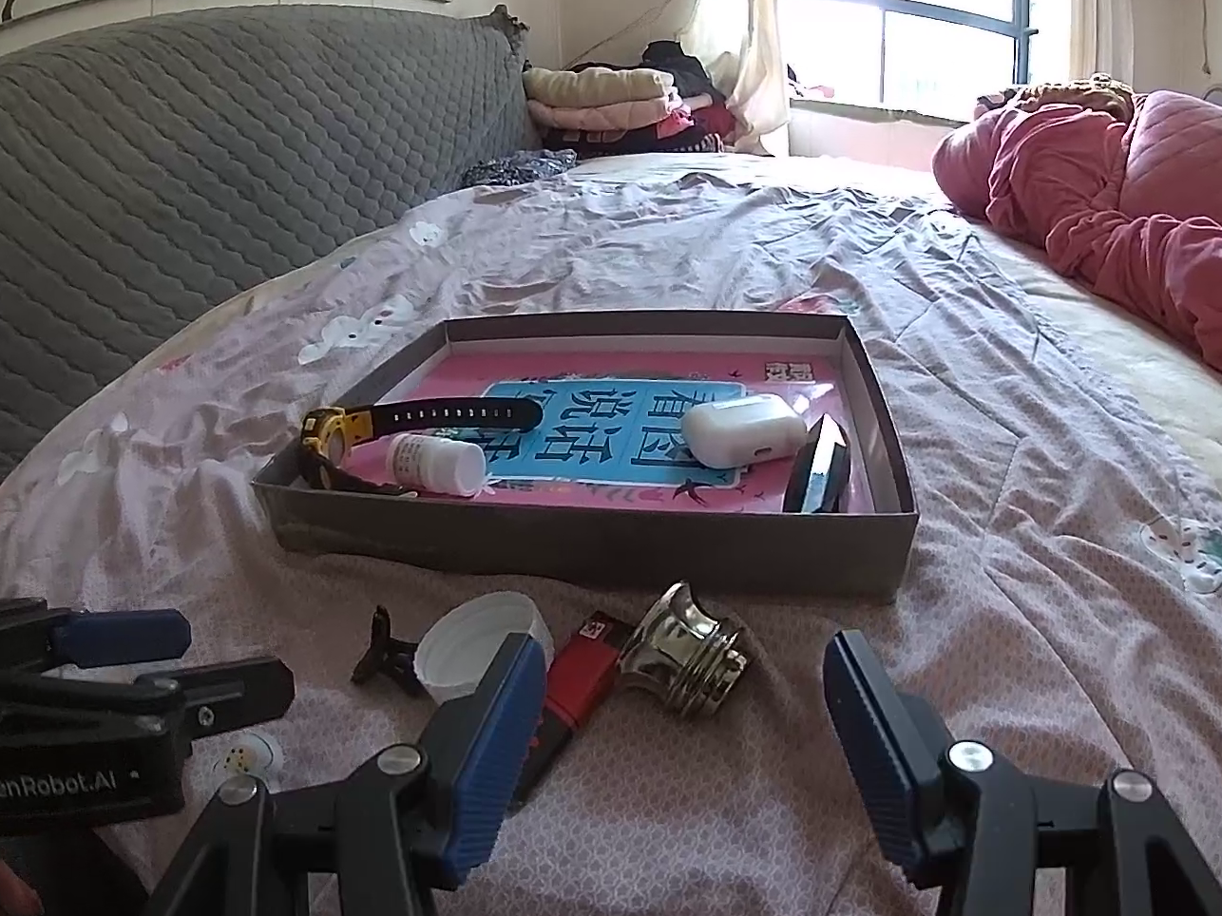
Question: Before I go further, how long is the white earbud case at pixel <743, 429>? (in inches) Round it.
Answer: 2

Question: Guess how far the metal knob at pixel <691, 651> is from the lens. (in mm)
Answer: 174

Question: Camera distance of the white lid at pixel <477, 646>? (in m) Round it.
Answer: 0.19

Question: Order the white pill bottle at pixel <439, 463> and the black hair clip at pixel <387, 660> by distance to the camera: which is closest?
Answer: black hair clip

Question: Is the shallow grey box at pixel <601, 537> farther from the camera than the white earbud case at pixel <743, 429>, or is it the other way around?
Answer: white earbud case

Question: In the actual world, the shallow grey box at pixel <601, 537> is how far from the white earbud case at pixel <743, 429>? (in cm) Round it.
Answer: 9

